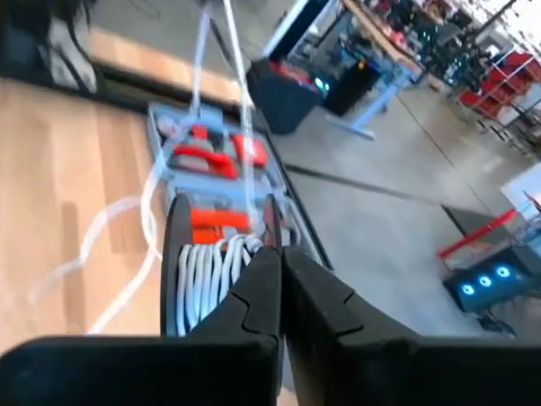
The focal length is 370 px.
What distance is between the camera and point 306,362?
7.6cm

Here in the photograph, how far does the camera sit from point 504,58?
16.647ft

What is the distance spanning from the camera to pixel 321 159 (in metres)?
2.761

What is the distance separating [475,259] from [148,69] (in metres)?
2.755

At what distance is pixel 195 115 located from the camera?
1.769 feet

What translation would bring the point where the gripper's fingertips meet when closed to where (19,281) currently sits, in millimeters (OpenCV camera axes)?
(-205, 45, 168)

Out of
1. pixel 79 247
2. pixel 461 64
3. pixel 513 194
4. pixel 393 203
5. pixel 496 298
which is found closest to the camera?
pixel 79 247

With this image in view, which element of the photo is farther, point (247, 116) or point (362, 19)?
point (362, 19)

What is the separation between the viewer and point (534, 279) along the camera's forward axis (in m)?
2.271

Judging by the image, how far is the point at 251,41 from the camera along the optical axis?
11.160ft

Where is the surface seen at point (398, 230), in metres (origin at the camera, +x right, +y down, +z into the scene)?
(0.938, 0.203, 2.757)

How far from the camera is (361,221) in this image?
250.6 centimetres

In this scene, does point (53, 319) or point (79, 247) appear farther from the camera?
point (79, 247)

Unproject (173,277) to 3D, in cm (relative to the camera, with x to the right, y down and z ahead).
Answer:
(-3.3, 2.5, 11.9)

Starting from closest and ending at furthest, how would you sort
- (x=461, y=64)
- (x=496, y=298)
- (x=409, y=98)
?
1. (x=496, y=298)
2. (x=461, y=64)
3. (x=409, y=98)

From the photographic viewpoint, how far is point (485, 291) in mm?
2403

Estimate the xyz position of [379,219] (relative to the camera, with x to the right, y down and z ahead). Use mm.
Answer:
(776, 117, 2679)

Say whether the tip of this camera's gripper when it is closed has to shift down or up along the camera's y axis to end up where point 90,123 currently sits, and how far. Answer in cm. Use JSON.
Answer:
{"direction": "up", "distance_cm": 11.6}

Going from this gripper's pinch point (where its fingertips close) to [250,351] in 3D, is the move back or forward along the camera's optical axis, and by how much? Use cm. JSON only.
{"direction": "back", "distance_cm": 7.6}

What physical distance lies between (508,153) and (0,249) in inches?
259.05

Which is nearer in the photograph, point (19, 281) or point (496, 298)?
point (19, 281)

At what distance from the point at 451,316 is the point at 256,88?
1898mm

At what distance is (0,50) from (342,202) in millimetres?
2288

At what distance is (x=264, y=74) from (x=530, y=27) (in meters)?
4.498

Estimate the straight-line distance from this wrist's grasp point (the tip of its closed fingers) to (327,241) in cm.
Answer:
202.9

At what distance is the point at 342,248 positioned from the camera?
215.0cm

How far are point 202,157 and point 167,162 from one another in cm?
6.1
